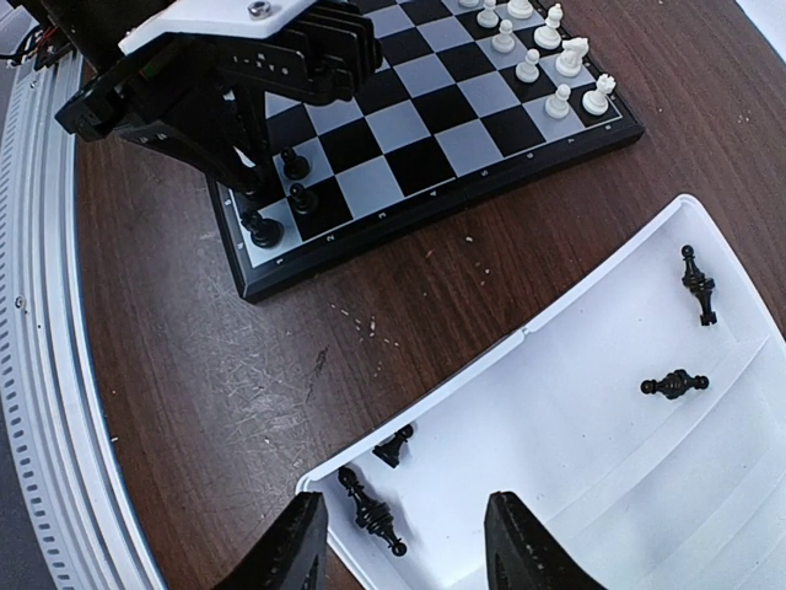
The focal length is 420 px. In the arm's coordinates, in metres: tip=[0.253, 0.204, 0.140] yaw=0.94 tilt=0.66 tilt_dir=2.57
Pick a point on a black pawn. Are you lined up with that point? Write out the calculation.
Black pawn: at (372, 516)
Where the gripper would land if lowered straight down: (415, 450)
Error right in the image ≈ -0.022 m
Error up in the image ≈ -0.034 m
Image right, in the arm's axes = (cos(yaw), sin(yaw)) = (cos(0.94), sin(0.94)) = (0.590, 0.808)
Image up, in the arm's axes = (-sin(yaw), cos(yaw)) = (-0.808, 0.590)
Move = error right * image right + error up * image up = -0.022 * (0.590, 0.808) + (-0.034) * (-0.808, 0.590) = (0.014, -0.038) m
Goal = tip + move = (0.253, 0.204) + (0.014, -0.038) = (0.267, 0.166) m
Distance to move = sqrt(0.014^2 + (-0.038)^2) = 0.040 m
Lined up (within 0.02 m)? 0.040 >= 0.02, so no
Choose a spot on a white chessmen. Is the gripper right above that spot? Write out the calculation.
White chessmen: at (596, 98)
Where the gripper would land if lowered straight down: (415, 450)
Error right in the image ≈ 0.122 m
Error up in the image ≈ 0.206 m
Image right, in the arm's axes = (cos(yaw), sin(yaw)) = (cos(0.94), sin(0.94)) = (0.590, 0.808)
Image up, in the arm's axes = (-sin(yaw), cos(yaw)) = (-0.808, 0.590)
Move = error right * image right + error up * image up = 0.122 * (0.590, 0.808) + 0.206 * (-0.808, 0.590) = (-0.094, 0.220) m
Goal = tip + move = (0.253, 0.204) + (-0.094, 0.220) = (0.159, 0.424) m
Distance to move = sqrt((-0.094)^2 + 0.220^2) = 0.239 m
Lined up (within 0.02 m)? 0.239 >= 0.02, so no
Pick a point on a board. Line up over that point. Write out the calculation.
Board: at (443, 129)
Where the gripper would land if lowered straight down: (415, 450)
Error right in the image ≈ 0.021 m
Error up in the image ≈ 0.185 m
Image right, in the arm's axes = (cos(yaw), sin(yaw)) = (cos(0.94), sin(0.94)) = (0.590, 0.808)
Image up, in the arm's axes = (-sin(yaw), cos(yaw)) = (-0.808, 0.590)
Move = error right * image right + error up * image up = 0.021 * (0.590, 0.808) + 0.185 * (-0.808, 0.590) = (-0.137, 0.126) m
Goal = tip + move = (0.253, 0.204) + (-0.137, 0.126) = (0.116, 0.330) m
Distance to move = sqrt((-0.137)^2 + 0.126^2) = 0.186 m
Already lined up (within 0.02 m)? 0.186 >= 0.02, so no
